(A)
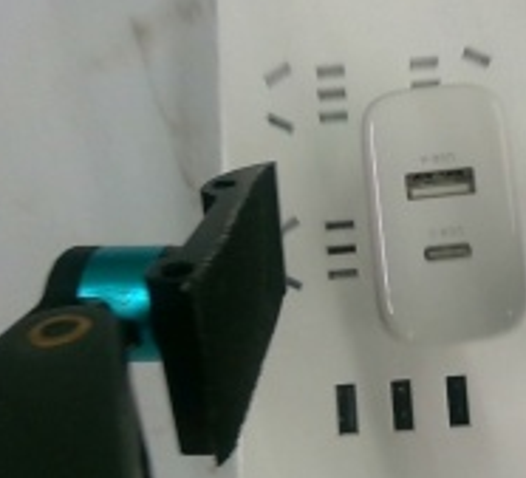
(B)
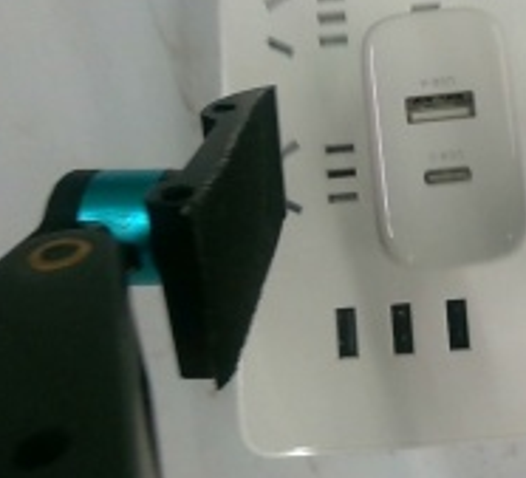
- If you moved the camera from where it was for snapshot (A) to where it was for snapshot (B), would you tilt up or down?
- Down
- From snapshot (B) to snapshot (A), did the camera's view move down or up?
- Up
